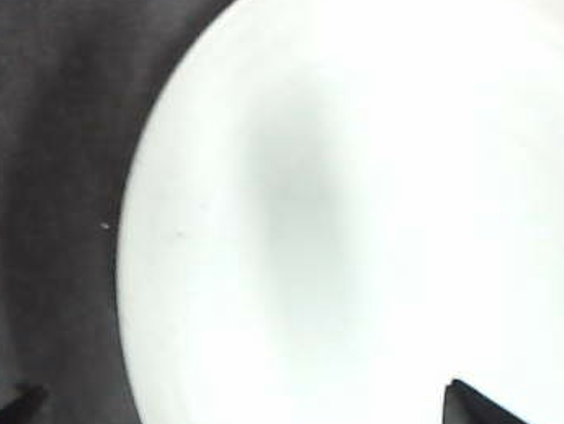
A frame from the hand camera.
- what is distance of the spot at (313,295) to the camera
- 219 millimeters
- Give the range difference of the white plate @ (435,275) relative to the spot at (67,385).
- 33 millimeters
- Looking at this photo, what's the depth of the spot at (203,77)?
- 200 millimeters
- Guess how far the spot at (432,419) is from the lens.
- 221 millimeters
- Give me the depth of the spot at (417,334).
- 225 millimeters
